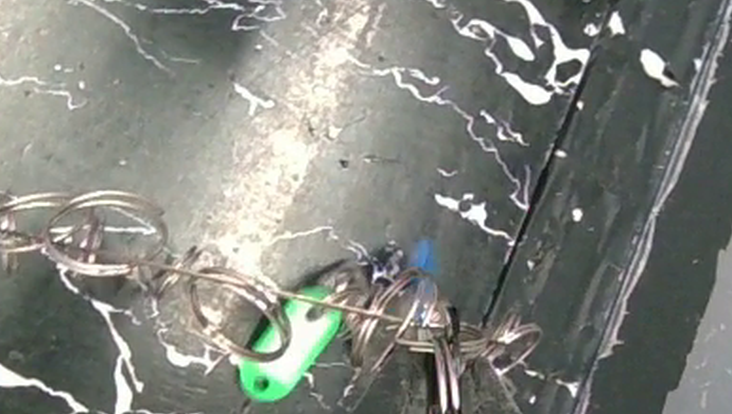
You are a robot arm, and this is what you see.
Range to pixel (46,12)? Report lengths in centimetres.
Approx. 29.9 centimetres
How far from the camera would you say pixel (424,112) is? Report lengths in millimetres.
Approx. 354 millimetres
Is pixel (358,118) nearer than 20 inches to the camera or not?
Yes
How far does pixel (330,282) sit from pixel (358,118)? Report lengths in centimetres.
Approx. 6.8 centimetres
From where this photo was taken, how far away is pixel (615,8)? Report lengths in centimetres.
Approx. 40.2 centimetres
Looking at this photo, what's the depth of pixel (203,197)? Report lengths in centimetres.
Approx. 31.6 centimetres
